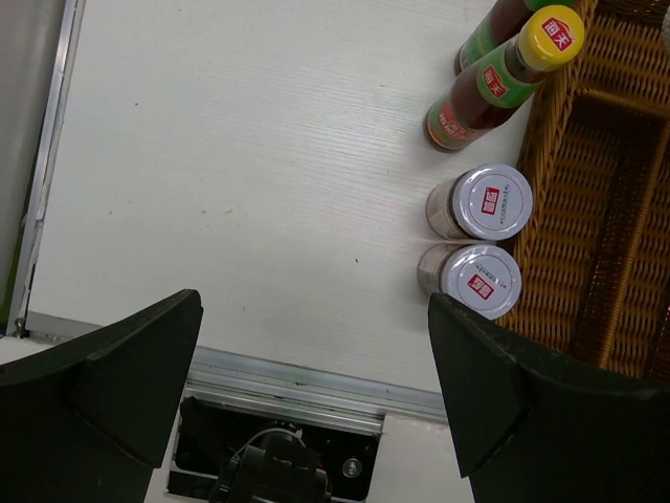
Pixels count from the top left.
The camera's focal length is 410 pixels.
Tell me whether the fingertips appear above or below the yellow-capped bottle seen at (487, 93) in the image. In the image, the fingertips are below the yellow-capped bottle seen at (487, 93).
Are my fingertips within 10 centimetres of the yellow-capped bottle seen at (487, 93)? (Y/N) N.
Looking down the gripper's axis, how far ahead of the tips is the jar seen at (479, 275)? The axial distance from the jaws to the jar seen at (479, 275) is 11.2 centimetres.
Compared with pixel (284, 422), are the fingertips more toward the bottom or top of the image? The fingertips are nearer the top of the image than pixel (284, 422).
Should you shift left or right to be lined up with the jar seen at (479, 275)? With the gripper as reference, the jar seen at (479, 275) sits to the right.
